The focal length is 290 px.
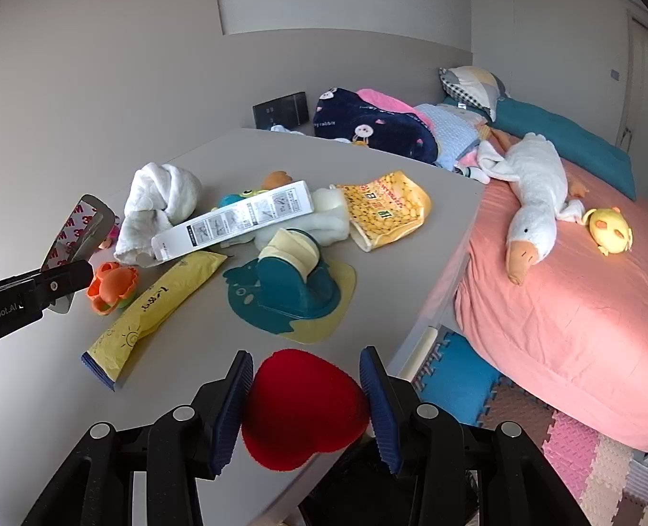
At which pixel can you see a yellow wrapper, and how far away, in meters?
(154, 312), 0.188 meters

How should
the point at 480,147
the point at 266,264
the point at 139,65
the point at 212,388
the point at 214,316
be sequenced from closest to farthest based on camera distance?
the point at 212,388, the point at 266,264, the point at 214,316, the point at 139,65, the point at 480,147

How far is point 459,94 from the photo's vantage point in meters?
1.400

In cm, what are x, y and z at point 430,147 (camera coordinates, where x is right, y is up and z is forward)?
(22.8, 24.8, 56.4)

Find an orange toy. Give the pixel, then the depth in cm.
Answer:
[114,286], 20.0 cm

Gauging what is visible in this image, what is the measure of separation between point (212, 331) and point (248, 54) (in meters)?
0.582

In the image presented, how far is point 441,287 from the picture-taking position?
0.813ft

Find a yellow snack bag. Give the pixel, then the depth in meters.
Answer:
[385, 209], 0.274 meters

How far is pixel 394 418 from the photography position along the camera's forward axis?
72 millimetres

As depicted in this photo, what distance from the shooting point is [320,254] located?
0.674 ft

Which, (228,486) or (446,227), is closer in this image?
(228,486)

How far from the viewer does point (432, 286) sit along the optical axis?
220 millimetres

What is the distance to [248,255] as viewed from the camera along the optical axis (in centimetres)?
25.4

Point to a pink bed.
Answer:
(592, 307)

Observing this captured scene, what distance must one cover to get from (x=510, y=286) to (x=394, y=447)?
2.485 ft

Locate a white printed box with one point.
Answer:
[235, 224]

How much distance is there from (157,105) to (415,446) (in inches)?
22.24

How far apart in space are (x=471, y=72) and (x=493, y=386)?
175.8 centimetres

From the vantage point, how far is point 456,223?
10.93 inches

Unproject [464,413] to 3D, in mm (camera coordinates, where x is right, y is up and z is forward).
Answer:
(472, -482, 792)

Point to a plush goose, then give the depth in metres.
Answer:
[533,193], 0.709 metres

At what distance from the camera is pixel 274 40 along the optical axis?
52.0cm

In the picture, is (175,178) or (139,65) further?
(139,65)
